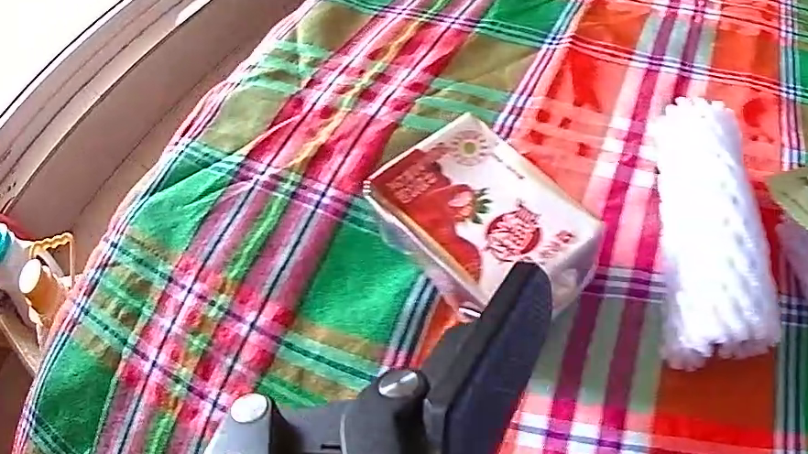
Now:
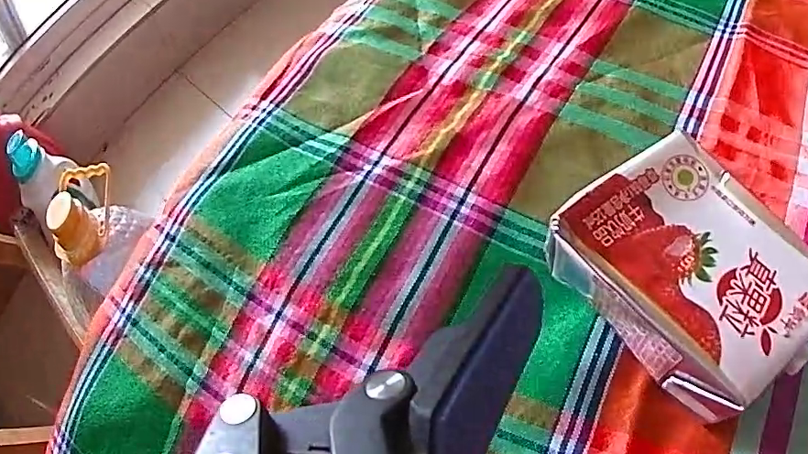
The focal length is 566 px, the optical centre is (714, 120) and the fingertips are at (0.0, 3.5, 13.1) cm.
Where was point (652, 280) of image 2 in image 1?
[434, 224]
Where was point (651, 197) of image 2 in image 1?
[442, 164]
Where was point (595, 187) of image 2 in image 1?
[400, 159]
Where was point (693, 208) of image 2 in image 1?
[474, 170]
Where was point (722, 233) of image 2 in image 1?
[496, 188]
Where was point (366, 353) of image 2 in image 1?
[250, 313]
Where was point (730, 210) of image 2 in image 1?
[504, 170]
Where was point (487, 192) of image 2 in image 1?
[343, 186]
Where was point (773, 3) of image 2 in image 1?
[601, 15]
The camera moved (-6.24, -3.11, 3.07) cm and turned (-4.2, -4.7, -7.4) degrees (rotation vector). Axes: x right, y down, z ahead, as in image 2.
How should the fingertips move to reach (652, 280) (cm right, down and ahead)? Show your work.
Same point in image 1: (434, 224)
Lens distortion: too large to triangulate
Estimated depth ≈ 14.1 cm
Right of the camera = (x − centre x) × depth ÷ focal length = (652 − 714) × 14.1 ÷ 566 = -1.5 cm
Down from the camera = (y − centre y) × depth ÷ focal length = (280 − 120) × 14.1 ÷ 566 = 4.0 cm
Offset = (right, down, depth) − fingertips = (-1.5, 4.0, 14.1) − (0.0, 3.5, 13.1) = (-1.5, 0.5, 1.0) cm
Between the fingers? maybe
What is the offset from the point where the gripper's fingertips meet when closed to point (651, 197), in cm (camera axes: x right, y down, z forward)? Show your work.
Same point in image 1: (442, 164)
Lens distortion: too large to triangulate
Estimated depth ≈ 15.7 cm
Right of the camera = (x − centre x) × depth ÷ focal length = (651 − 714) × 15.7 ÷ 566 = -1.7 cm
Down from the camera = (y − centre y) × depth ÷ focal length = (197 − 120) × 15.7 ÷ 566 = 2.1 cm
Offset = (right, down, depth) − fingertips = (-1.7, 2.1, 15.7) − (0.0, 3.5, 13.1) = (-1.7, -1.4, 2.6) cm
Between the fingers? no
